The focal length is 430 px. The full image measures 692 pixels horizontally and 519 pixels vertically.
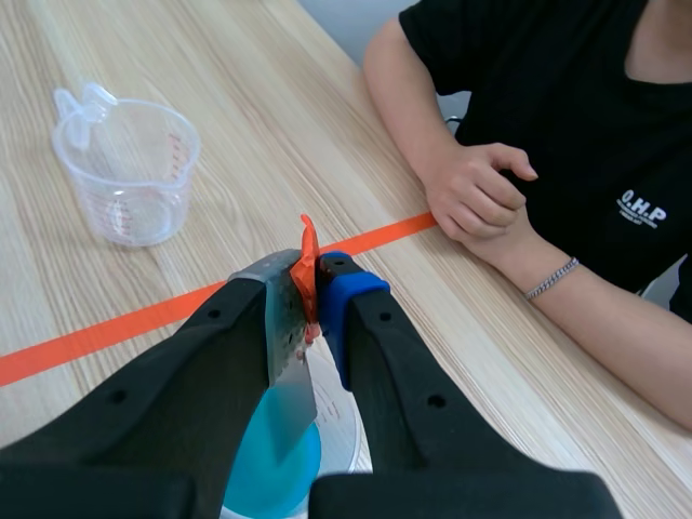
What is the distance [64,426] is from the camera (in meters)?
0.058

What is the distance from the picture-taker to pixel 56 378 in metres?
0.272

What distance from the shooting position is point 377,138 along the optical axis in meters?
0.552

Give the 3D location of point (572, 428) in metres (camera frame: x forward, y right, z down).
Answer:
(0.383, 0.201, 0.157)

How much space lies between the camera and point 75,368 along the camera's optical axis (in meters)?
0.279

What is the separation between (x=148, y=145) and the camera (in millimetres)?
348

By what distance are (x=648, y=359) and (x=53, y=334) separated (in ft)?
1.685

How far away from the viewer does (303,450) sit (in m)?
0.267

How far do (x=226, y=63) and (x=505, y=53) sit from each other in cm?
35.1

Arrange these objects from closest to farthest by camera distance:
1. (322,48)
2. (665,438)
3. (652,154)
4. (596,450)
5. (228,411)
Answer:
(228,411) < (596,450) < (665,438) < (652,154) < (322,48)

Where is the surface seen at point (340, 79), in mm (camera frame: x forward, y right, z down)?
(610, -18, -257)

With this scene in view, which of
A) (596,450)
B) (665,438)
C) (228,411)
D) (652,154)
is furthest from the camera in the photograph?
(652,154)

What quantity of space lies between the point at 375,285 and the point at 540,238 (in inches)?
16.11

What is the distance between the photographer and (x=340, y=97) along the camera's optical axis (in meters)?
0.581

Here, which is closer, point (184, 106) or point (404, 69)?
point (184, 106)

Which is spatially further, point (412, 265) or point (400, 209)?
point (400, 209)

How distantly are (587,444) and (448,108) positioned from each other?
25.74 inches

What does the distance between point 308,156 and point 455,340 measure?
259 millimetres

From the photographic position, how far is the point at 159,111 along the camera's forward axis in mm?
328

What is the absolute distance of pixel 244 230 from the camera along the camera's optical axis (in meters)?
0.394

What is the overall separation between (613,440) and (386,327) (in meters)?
0.415

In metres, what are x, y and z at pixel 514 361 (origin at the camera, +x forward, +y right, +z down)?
(0.407, 0.156, 0.101)

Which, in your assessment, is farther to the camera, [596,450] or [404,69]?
[404,69]
